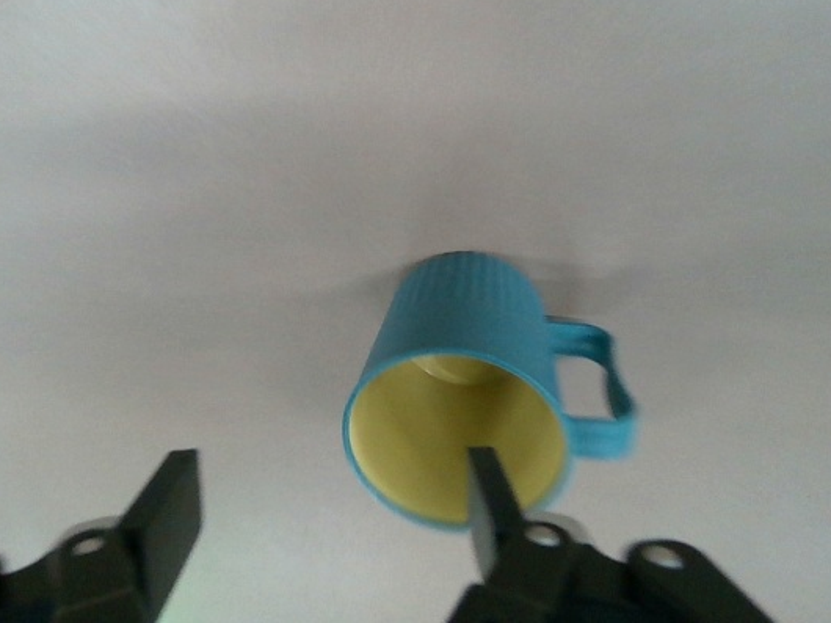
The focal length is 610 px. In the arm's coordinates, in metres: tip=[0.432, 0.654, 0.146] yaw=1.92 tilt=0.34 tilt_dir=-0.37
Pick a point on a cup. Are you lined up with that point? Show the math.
Cup: pixel (474, 302)
Going straight down, the gripper lands at: (382, 345)
Offset right in the image ≈ 0.032 m
Offset up in the image ≈ 0.011 m
Image right, in the arm's axes = (cos(yaw), sin(yaw)) = (cos(1.92), sin(1.92)) = (-0.342, 0.940)
Image up, in the arm's axes = (-sin(yaw), cos(yaw)) = (-0.940, -0.342)
Move = offset right × image right + offset up × image up = 0.032 × (-0.342, 0.940) + 0.011 × (-0.940, -0.342) = (-0.021, 0.026) m
Target = tip + move = (0.432, 0.654) + (-0.021, 0.026) = (0.411, 0.680) m
Length of the move = √((-0.021)² + 0.026²) = 0.033 m
Lined up (within 0.02 m)? 0.033 ≥ 0.02, so no
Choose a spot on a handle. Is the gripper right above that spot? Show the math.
Handle: pixel (599, 438)
Going straight down, the gripper lands at: (382, 345)
Offset right in the image ≈ 0.088 m
Offset up in the image ≈ -0.059 m
Image right, in the arm's axes = (cos(yaw), sin(yaw)) = (cos(1.92), sin(1.92)) = (-0.342, 0.940)
Image up, in the arm's axes = (-sin(yaw), cos(yaw)) = (-0.940, -0.342)
Move = offset right × image right + offset up × image up = 0.088 × (-0.342, 0.940) + (-0.059) × (-0.940, -0.342) = (0.025, 0.103) m
Target = tip + move = (0.432, 0.654) + (0.025, 0.103) = (0.457, 0.757) m
Length of the move = √(0.025² + 0.103²) = 0.106 m
Lined up (within 0.02 m)? 0.106 ≥ 0.02, so no
